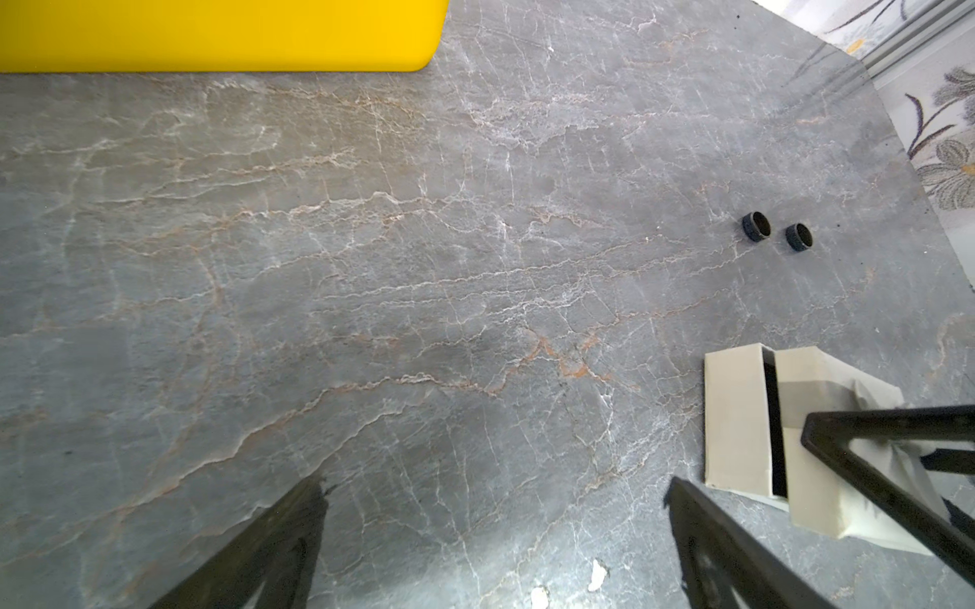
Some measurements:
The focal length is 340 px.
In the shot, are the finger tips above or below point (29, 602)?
Above.
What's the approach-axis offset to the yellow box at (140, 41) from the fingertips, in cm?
Approximately 9 cm.
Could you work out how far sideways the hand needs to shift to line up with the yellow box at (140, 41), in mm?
131 mm to the left.
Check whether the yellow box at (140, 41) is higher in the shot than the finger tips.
Yes.
